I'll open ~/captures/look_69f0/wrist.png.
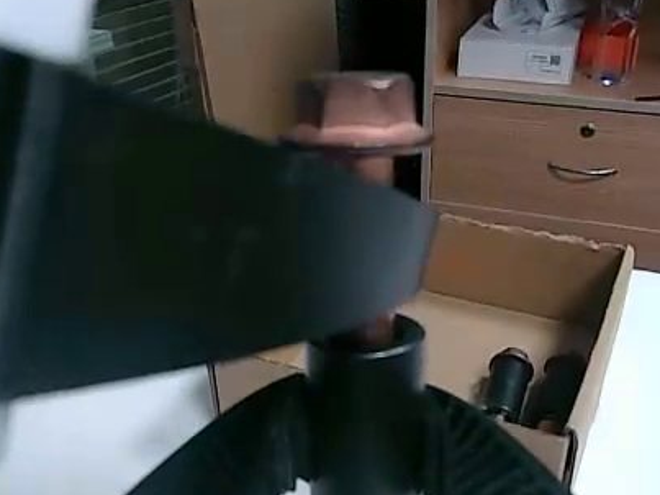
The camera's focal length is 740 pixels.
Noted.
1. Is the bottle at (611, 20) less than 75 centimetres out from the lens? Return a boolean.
false
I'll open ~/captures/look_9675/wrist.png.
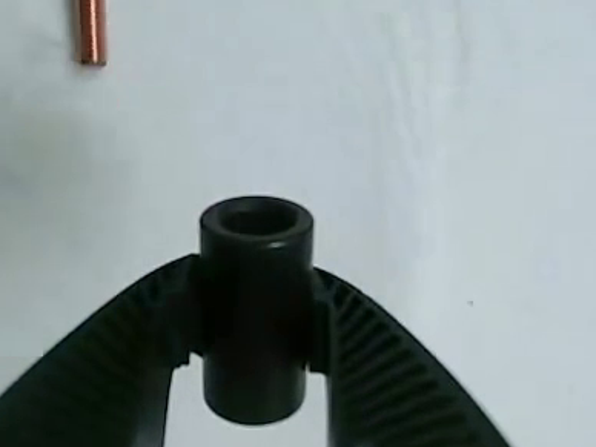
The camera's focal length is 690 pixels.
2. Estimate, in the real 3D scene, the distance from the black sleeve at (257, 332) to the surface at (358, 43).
~12.9 centimetres
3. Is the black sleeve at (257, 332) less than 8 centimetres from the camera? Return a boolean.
false
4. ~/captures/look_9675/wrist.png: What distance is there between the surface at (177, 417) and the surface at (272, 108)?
~10.0 centimetres
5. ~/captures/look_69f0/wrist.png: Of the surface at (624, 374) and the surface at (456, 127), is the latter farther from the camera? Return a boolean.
true
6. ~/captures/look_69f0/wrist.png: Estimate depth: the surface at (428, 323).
~39.1 centimetres
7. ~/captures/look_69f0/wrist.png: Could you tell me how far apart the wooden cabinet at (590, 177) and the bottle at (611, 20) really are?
~23.7 centimetres
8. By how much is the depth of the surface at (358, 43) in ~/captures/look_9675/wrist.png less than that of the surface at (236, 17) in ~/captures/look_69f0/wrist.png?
99.0 centimetres
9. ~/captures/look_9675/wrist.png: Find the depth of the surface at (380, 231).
~22.5 centimetres
